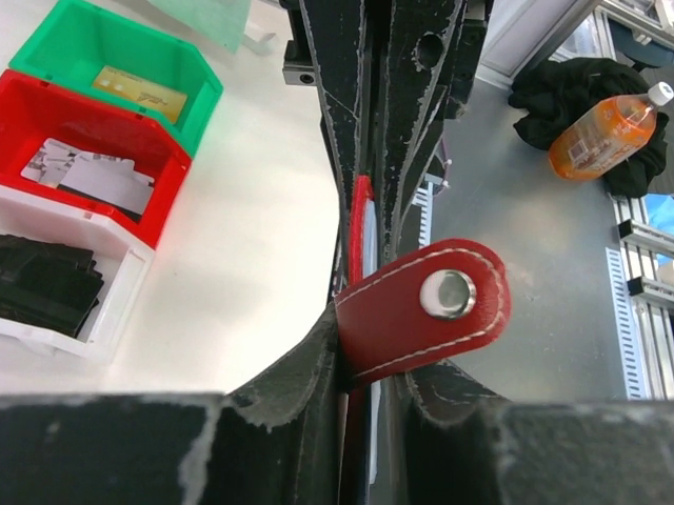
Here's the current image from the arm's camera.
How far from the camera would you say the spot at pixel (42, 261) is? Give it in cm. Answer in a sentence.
Relative to the camera, the spot at pixel (42, 261) sits at a depth of 45.7 centimetres.
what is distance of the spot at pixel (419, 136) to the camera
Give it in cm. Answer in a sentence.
The distance between the lens and the spot at pixel (419, 136) is 14.8 centimetres.
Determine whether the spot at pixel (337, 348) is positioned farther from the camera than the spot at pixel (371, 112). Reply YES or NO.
NO
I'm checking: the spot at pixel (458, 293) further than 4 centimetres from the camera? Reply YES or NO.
YES
